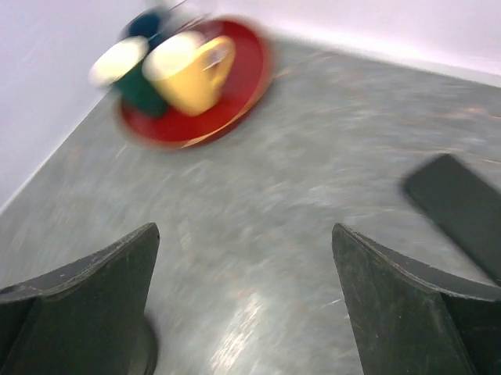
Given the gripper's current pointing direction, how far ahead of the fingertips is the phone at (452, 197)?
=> 13.3 cm
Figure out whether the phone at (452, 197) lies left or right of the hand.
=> right
